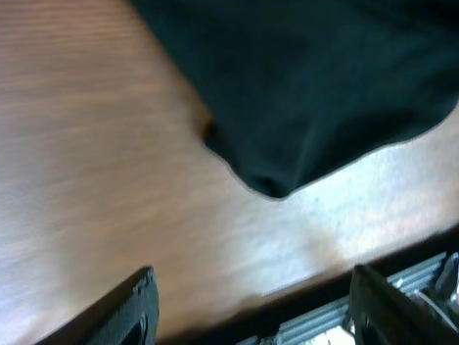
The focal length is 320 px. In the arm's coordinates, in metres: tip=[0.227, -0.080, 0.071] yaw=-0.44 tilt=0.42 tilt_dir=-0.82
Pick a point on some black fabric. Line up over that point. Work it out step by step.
Black fabric: pixel (328, 72)
Where the gripper would land: (188, 143)
Gap right in the image: about 0.076 m
Gap up in the image: about 0.028 m
Image right, in the arm's axes = (cos(yaw), sin(yaw)) = (cos(-0.44), sin(-0.44)) = (0.905, -0.426)
Image up, in the arm's axes = (-sin(yaw), cos(yaw)) = (0.426, 0.905)
Move = gap right * image right + gap up * image up = 0.076 * (0.905, -0.426) + 0.028 * (0.426, 0.905) = (0.081, -0.007) m
Target = tip + move = (0.227, -0.080) + (0.081, -0.007) = (0.308, -0.087) m
Length of the move = sqrt(0.081^2 + (-0.007)^2) = 0.081 m
Lined up before the move (within 0.02 m)? 0.081 >= 0.02, so no
